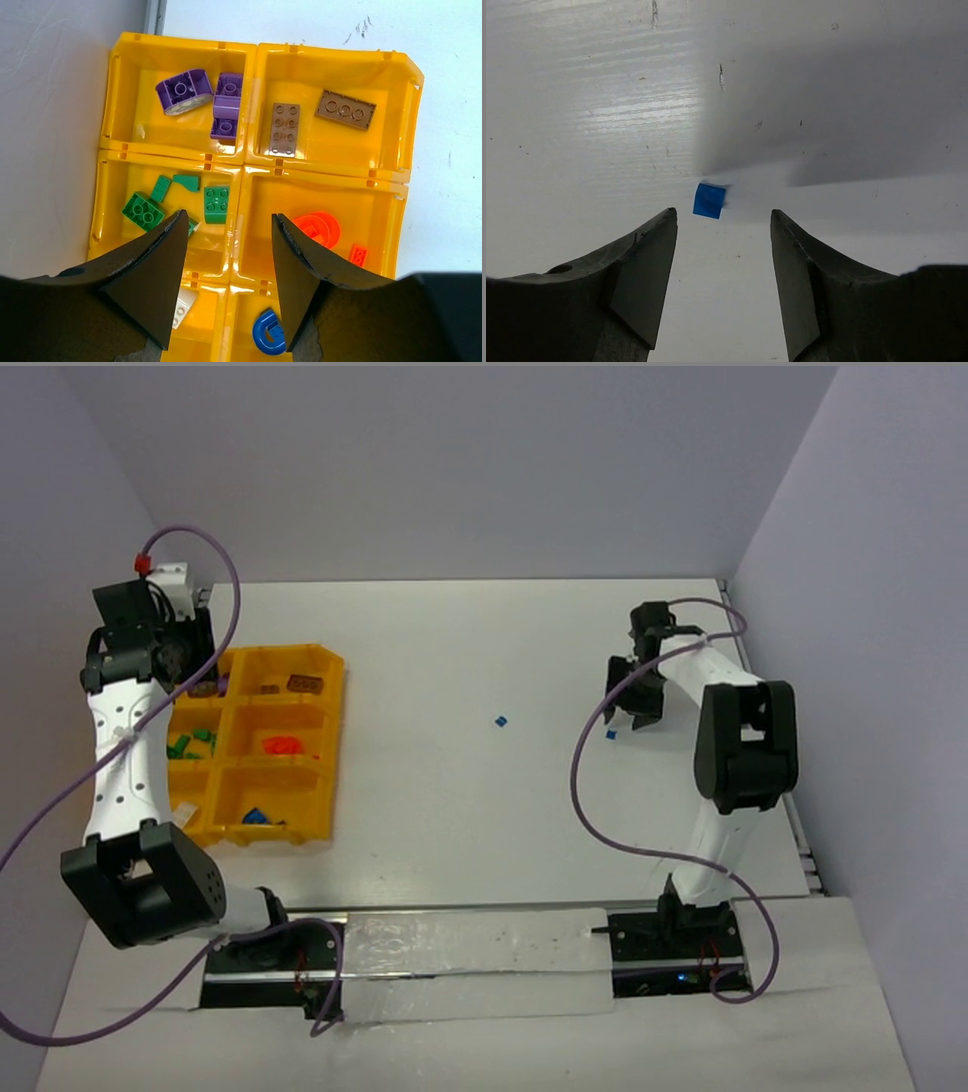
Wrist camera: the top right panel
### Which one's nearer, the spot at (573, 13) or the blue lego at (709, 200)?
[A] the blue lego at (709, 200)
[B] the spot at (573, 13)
[B]

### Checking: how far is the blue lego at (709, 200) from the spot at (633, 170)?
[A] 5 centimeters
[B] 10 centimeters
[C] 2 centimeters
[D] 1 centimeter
[A]

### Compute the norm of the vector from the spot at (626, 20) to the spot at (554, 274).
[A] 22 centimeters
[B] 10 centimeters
[B]

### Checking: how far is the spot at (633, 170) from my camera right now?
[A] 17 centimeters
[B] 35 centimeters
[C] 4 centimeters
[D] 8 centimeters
[A]

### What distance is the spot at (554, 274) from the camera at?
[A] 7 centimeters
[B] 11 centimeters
[A]

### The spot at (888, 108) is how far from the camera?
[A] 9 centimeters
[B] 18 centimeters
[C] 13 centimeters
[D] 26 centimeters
[C]

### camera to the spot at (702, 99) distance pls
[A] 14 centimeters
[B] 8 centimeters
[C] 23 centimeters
[A]

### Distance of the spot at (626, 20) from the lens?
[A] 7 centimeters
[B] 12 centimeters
[B]

